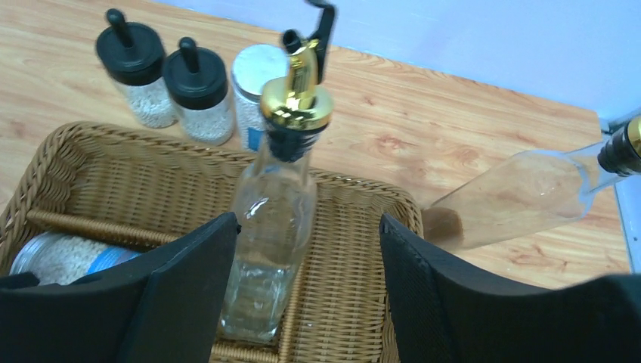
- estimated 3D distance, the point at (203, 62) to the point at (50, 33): 10.9 inches
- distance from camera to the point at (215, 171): 14.8 inches
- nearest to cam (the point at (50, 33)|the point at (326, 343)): the point at (326, 343)
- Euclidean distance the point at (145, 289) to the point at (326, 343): 12.4 inches
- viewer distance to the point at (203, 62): 12.6 inches
